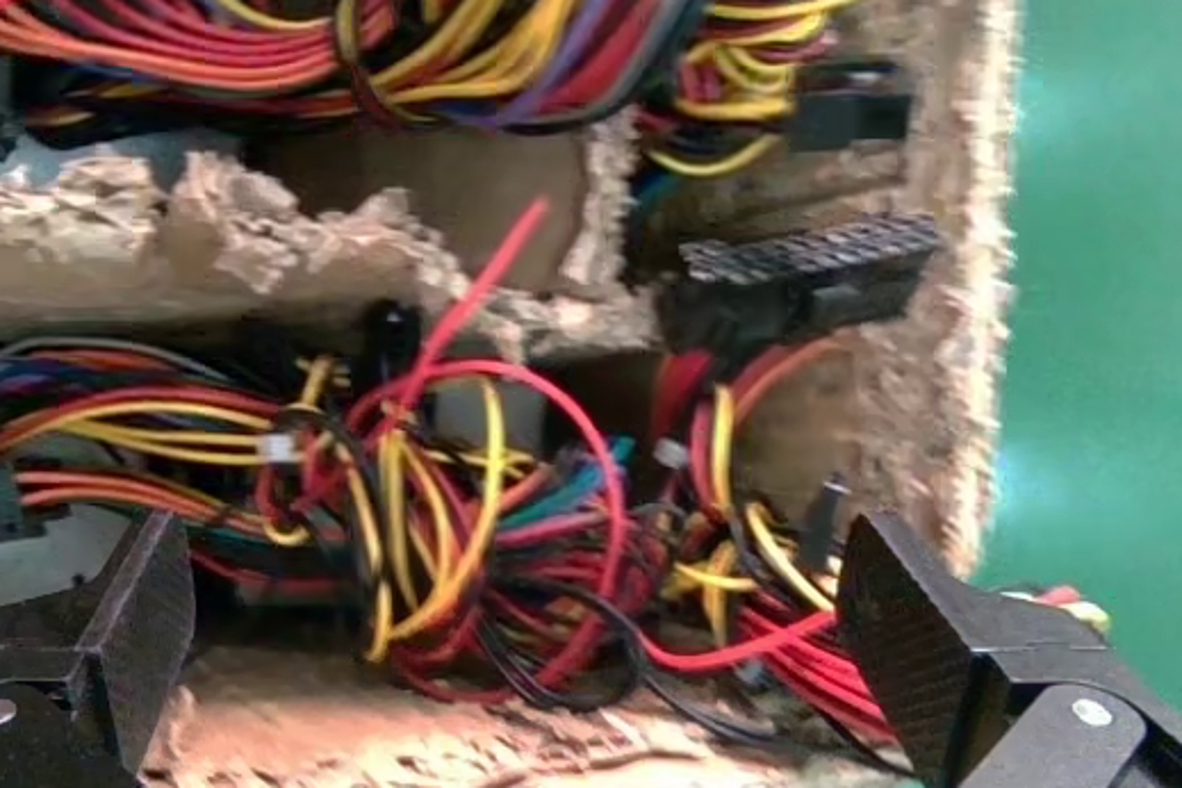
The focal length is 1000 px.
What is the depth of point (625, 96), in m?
0.140
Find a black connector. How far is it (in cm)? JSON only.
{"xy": [793, 285], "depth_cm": 16.9}
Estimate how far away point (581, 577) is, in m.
0.181
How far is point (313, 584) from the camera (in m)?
0.187
